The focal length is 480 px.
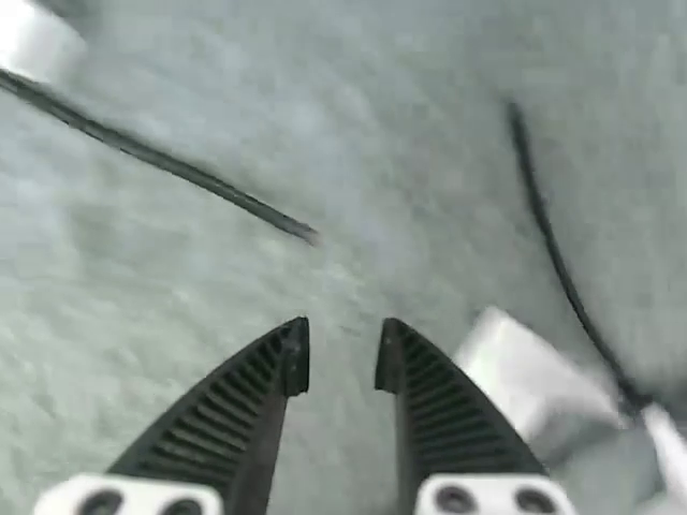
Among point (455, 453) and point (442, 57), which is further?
point (442, 57)

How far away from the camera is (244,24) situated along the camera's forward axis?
6.64 inches

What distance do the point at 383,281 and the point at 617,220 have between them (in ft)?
0.306

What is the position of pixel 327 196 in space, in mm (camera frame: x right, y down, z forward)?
(-10, -23, 181)

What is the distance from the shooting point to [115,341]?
0.187m

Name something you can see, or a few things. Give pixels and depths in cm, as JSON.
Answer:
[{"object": "white block", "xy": [527, 378], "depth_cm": 19.5}]

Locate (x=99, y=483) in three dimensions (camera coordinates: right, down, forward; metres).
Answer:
(-0.039, 0.034, 0.073)

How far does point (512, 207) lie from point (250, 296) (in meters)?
0.106

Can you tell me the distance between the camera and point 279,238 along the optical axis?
18.3 centimetres

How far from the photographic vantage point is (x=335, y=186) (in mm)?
181

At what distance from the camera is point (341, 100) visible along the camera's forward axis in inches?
6.88

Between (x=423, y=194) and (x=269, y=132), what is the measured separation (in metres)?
0.061

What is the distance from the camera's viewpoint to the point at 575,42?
175 mm

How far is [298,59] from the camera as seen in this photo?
0.172 m

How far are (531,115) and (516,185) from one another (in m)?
0.026

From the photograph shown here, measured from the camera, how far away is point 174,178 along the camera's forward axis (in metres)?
0.178

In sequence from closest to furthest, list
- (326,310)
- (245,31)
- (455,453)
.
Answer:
(455,453), (245,31), (326,310)

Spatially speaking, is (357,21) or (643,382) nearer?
(357,21)
